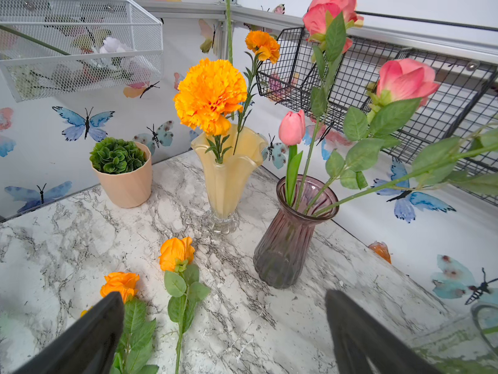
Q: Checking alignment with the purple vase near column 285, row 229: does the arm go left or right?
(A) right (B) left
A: (A)
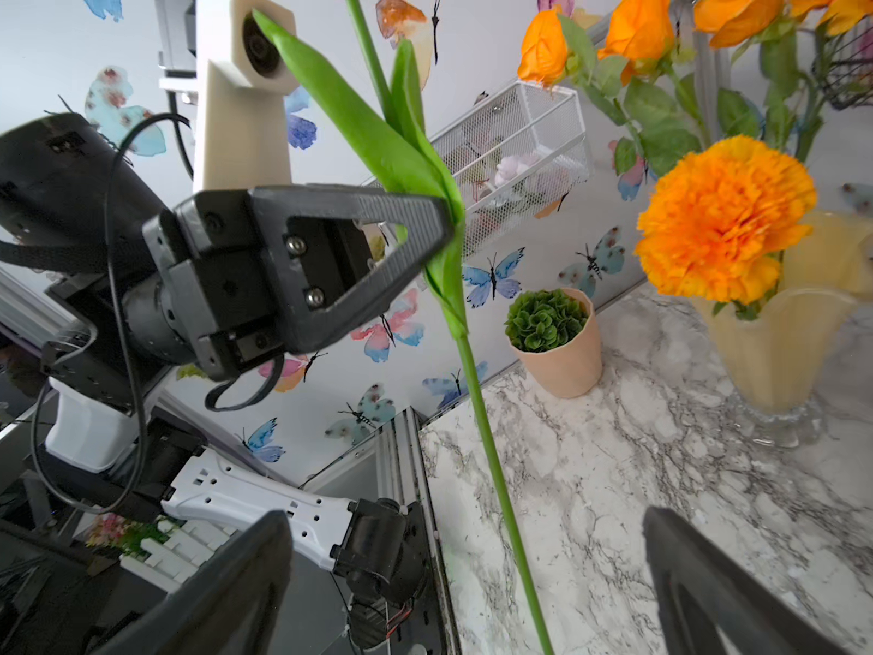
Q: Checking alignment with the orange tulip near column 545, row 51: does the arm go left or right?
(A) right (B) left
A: (A)
